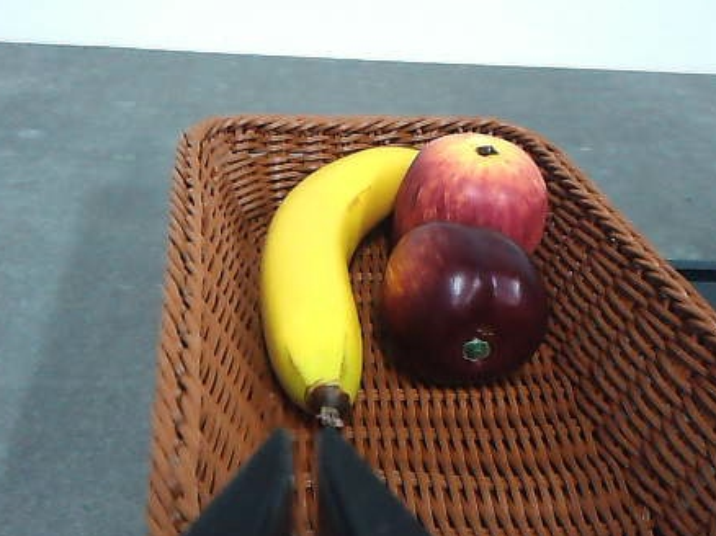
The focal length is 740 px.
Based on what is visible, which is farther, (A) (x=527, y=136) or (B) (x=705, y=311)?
(A) (x=527, y=136)

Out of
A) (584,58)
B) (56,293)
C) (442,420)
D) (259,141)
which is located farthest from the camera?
(584,58)

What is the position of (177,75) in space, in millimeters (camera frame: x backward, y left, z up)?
(-632, 156, 166)

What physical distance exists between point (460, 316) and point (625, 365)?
6.8 centimetres

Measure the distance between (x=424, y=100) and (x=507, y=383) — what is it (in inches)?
14.70

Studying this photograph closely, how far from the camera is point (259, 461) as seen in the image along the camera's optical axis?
0.353 feet

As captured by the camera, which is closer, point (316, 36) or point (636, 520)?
point (636, 520)

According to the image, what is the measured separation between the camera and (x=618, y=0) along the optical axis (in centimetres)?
72.1

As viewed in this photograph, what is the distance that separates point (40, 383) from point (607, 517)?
0.219 meters

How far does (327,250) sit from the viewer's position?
31.2 cm

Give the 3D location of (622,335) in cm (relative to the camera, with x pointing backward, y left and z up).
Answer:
(-29.7, -10.2, -2.6)

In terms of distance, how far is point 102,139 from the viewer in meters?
0.502

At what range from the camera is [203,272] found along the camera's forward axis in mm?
270

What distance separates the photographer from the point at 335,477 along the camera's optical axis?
10.2 centimetres

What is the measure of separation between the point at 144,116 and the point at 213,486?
0.403 meters

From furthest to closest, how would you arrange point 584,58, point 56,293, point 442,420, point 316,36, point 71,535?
point 584,58 → point 316,36 → point 56,293 → point 442,420 → point 71,535

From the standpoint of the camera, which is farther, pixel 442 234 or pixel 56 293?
pixel 56 293

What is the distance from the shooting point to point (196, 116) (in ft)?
1.817

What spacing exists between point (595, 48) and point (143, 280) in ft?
1.817

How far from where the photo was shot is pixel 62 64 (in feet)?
2.058

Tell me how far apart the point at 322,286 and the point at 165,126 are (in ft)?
0.974

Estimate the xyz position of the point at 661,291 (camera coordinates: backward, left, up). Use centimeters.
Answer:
(-28.9, -11.3, -0.9)

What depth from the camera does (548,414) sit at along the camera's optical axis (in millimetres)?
298
